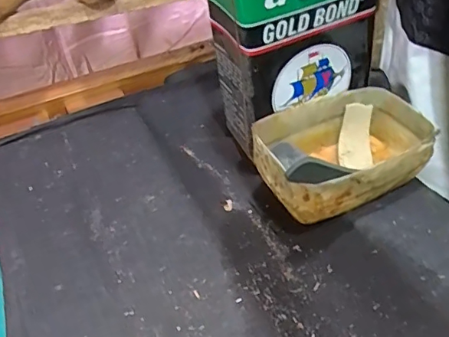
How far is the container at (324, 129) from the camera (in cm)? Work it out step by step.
Edges: (263, 182), (430, 121)
True size ≈ 19.6 cm
Size in the image = √((430 - 263)² + (182 - 121)²) = 178 px
Focal length ≈ 490 px
Distance = focal length · true size / size in the image = 490 · 19.6 / 178 = 54.0 cm
